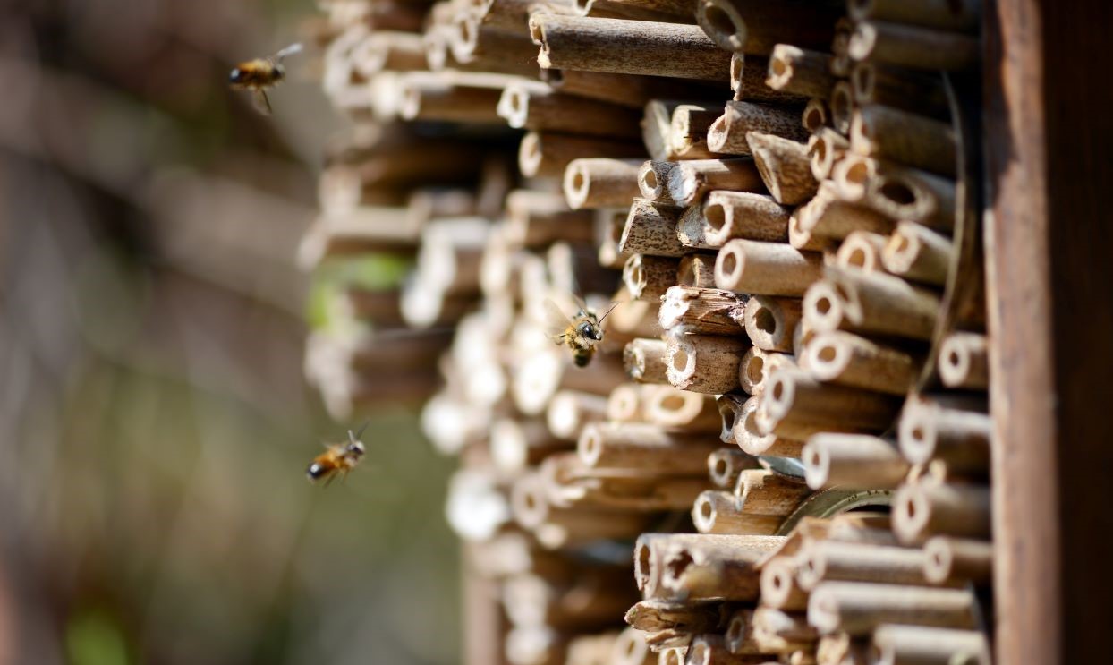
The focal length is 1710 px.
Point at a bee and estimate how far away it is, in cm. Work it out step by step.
Pixel: (260, 76)
Edge pixels: (233, 89), (300, 44)
Apparent span = sqrt((300 - 233)^2 + (89 - 44)^2) = 81 px
Actual span: about 1.6 cm
Depth = focal length * actual span / apparent span = 1710 * 1.6 / 81 = 33.8 cm
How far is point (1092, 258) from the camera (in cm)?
20.7
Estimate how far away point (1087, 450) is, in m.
0.205
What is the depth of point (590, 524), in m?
0.299
